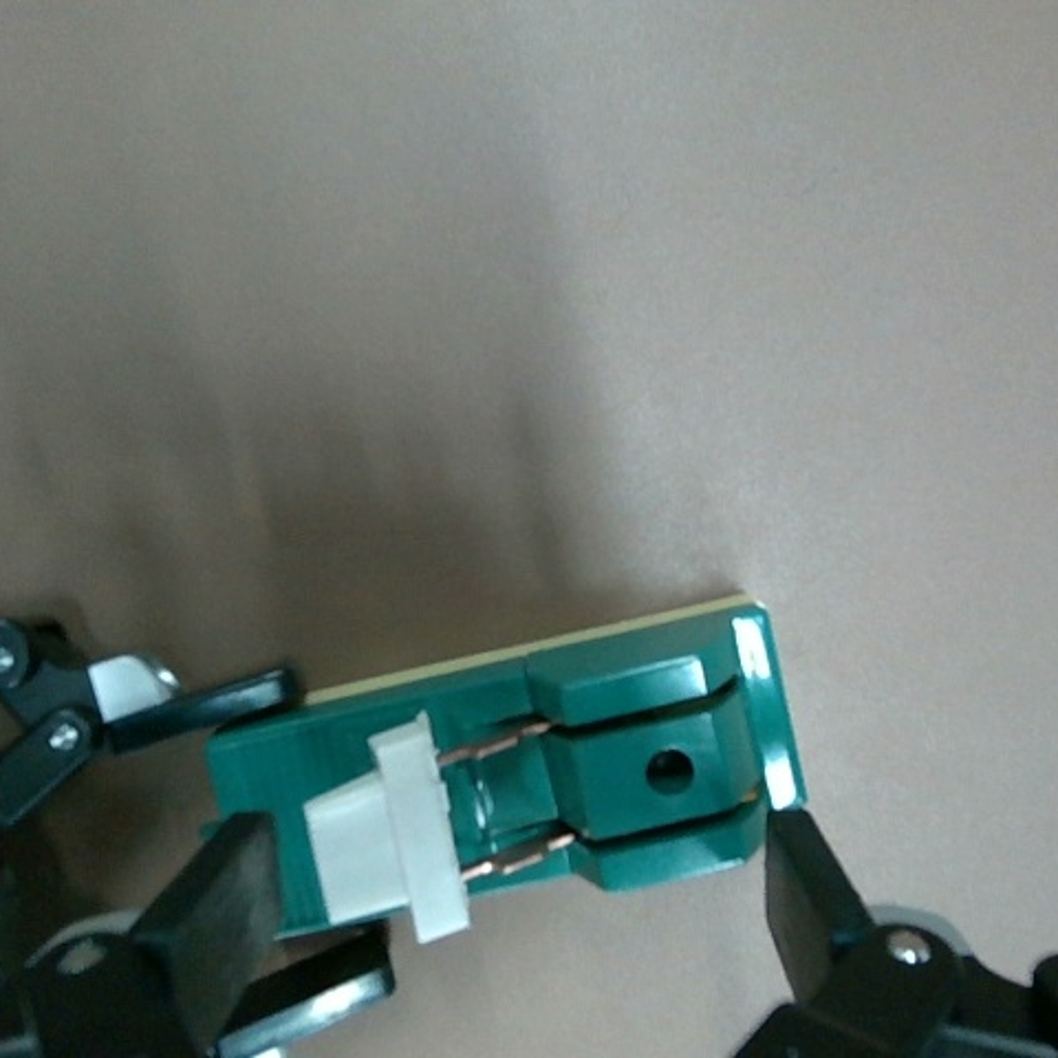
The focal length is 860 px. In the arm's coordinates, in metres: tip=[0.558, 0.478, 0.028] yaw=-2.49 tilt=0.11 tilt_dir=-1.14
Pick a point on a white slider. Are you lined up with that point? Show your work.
White slider: at (389, 832)
Going straight down, the gripper lands at: (518, 842)
Offset right in the picture ≈ -0.023 m
Offset up in the picture ≈ 0.006 m
Picture right, in the arm's axes = (cos(yaw), sin(yaw)) = (cos(-2.49), sin(-2.49)) = (-0.795, -0.606)
Picture up, in the arm's axes = (-sin(yaw), cos(yaw)) = (0.606, -0.795)
Move = offset right × picture right + offset up × picture up = -0.023 × (-0.795, -0.606) + 0.006 × (0.606, -0.795) = (0.022, 0.009) m
Goal = tip + move = (0.558, 0.478) + (0.022, 0.009) = (0.580, 0.487) m
Length of the move = √(0.022² + 0.009²) = 0.024 m
Lined up (within 0.02 m)? 0.024 ≥ 0.02, so no
